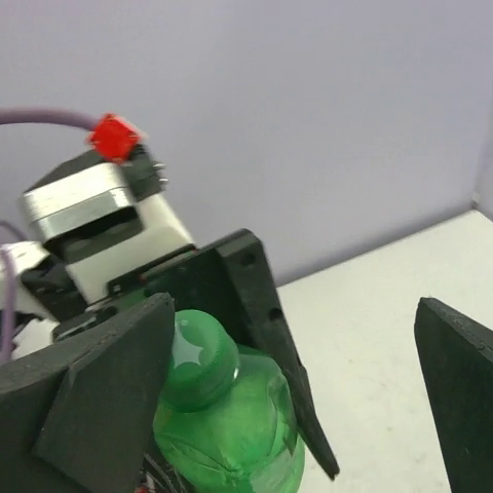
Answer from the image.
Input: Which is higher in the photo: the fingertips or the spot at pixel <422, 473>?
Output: The fingertips are higher in the photo.
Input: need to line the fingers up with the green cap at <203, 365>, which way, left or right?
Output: My answer: left.
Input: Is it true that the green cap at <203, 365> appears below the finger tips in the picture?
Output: Yes.
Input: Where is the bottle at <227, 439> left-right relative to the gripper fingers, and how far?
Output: Maybe 0.025 metres to the left.
